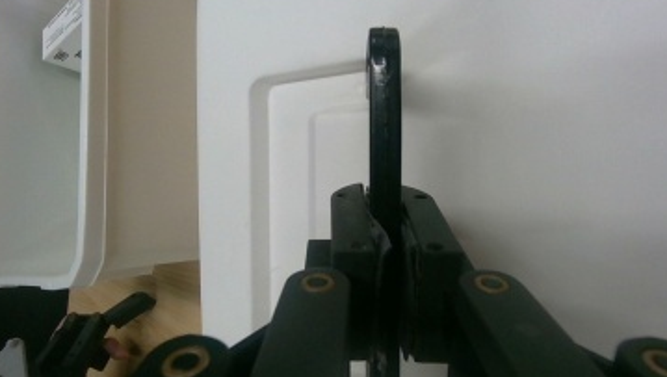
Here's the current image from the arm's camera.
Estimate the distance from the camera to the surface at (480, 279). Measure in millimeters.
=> 71
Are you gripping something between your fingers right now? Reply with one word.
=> Yes
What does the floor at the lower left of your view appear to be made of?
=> It appears to be made of wood, or something with a wood-like finish.
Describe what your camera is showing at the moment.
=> A black gripper is holding a slim, dark object with a rounded end over a large white surface that has a raised or recessed outline. To the left is part of a pale container with a small white box inside it. A wood-toned floor and some dark mechanical parts show at the lower left.
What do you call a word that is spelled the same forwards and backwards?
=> A word that reads the same in both directions is called a palindrome.
